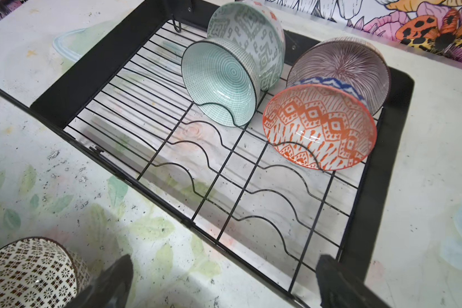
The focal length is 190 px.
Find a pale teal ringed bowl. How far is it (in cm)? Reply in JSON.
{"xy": [220, 74], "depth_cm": 26.6}
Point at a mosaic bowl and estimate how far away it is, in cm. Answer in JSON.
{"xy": [345, 58], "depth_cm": 24.2}
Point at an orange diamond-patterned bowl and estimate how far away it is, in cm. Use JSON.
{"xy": [318, 124], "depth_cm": 25.1}
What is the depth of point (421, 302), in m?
0.207
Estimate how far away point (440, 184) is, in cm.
25.2
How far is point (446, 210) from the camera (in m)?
0.240
